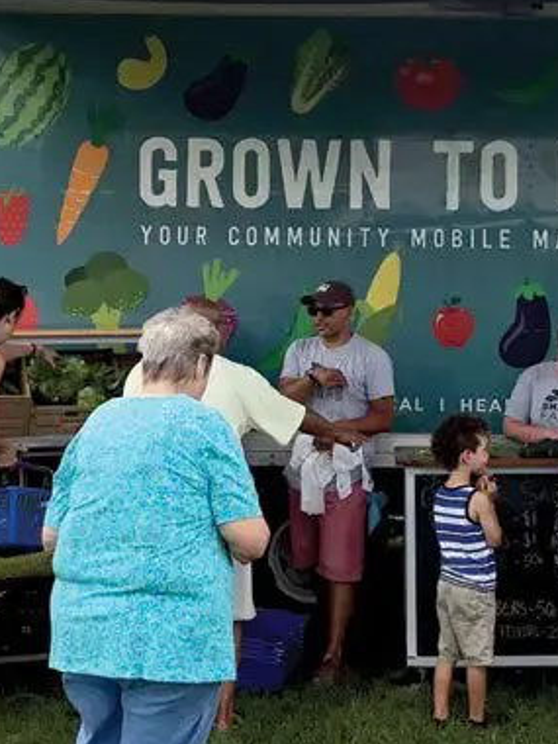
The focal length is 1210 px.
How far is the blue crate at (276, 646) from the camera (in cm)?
487.9
